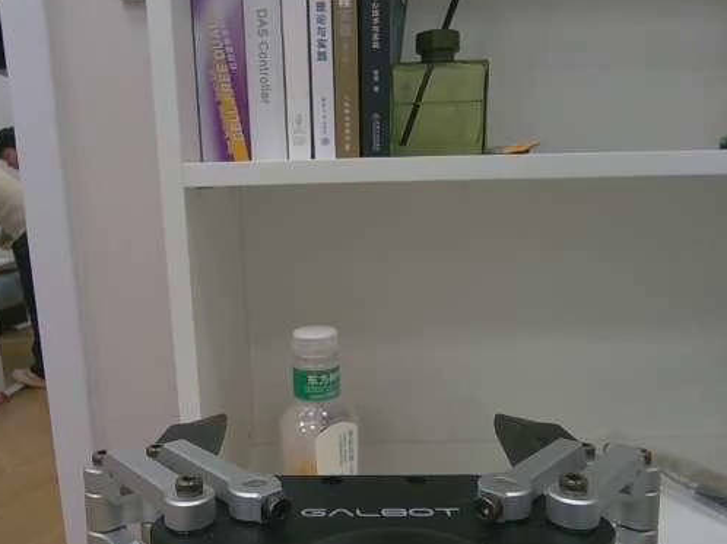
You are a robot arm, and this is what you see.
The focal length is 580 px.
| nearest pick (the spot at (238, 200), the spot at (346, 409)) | the spot at (346, 409) |
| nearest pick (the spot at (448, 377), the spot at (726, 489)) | the spot at (726, 489) |
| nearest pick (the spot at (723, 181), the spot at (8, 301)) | the spot at (723, 181) |
